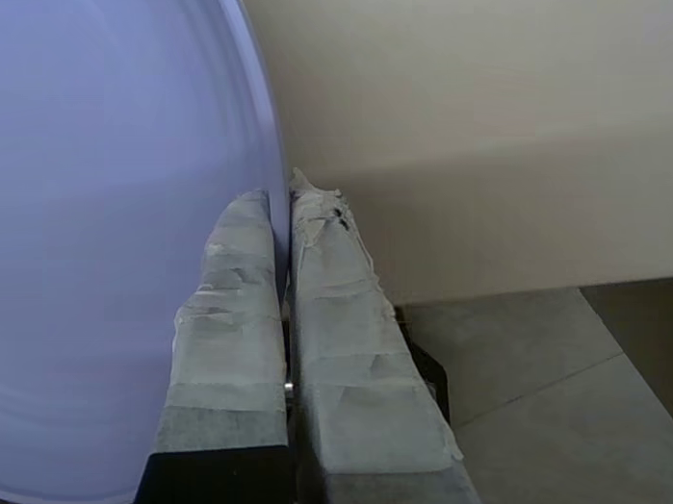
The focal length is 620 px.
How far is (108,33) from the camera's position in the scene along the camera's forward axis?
14.2 centimetres

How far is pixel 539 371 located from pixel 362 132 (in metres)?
1.138

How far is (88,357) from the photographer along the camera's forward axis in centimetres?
18.3

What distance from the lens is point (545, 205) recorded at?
7.98 inches

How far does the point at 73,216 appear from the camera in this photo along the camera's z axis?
0.553 feet

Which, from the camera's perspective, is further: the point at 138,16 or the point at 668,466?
the point at 668,466

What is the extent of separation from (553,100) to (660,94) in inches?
1.08

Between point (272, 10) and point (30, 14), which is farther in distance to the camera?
point (272, 10)

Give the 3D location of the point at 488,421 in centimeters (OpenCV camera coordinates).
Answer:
(28.7, 33.1, 128.9)

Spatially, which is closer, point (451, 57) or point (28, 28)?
point (28, 28)

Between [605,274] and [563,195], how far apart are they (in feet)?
0.094

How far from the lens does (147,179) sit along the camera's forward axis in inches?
6.17

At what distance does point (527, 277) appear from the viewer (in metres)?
0.210

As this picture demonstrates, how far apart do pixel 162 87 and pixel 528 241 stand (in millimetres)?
123

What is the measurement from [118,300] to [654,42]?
16.6cm

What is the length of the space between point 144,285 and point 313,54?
8.6 centimetres

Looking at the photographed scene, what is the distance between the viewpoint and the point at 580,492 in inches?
52.36

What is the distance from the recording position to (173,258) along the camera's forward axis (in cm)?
16.3

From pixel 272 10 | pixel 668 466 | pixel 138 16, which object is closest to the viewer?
pixel 138 16

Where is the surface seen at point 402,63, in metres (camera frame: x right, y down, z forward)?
(0.019, -0.056, 0.191)

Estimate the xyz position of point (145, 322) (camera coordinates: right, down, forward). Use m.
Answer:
(-0.055, 0.021, 0.174)

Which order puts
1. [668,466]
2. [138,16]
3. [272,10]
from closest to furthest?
1. [138,16]
2. [272,10]
3. [668,466]

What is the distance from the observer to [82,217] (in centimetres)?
16.8
